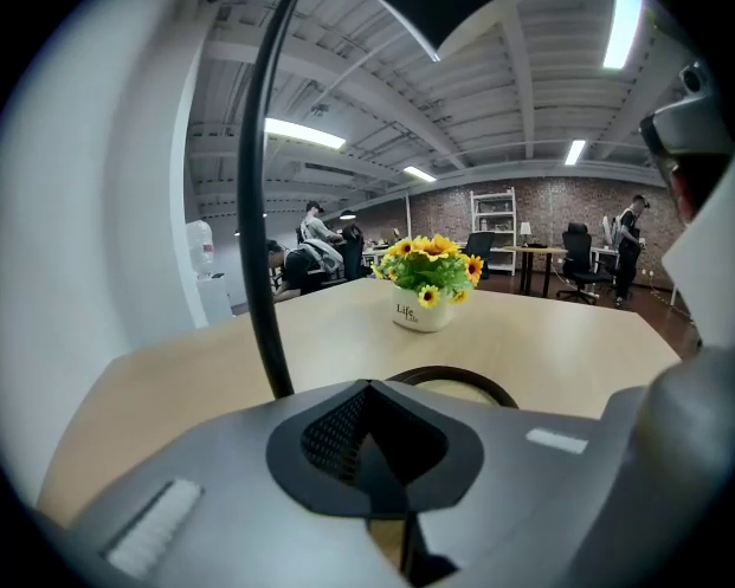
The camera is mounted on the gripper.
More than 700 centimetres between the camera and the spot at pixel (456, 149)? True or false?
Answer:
False.
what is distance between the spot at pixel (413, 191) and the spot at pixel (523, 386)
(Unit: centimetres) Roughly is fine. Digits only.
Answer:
545
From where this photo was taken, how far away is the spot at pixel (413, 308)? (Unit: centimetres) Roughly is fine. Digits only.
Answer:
30
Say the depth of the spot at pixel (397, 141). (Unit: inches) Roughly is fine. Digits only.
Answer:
109
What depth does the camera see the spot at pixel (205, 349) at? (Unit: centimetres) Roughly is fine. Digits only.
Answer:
29
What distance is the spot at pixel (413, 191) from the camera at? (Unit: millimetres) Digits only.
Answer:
4540
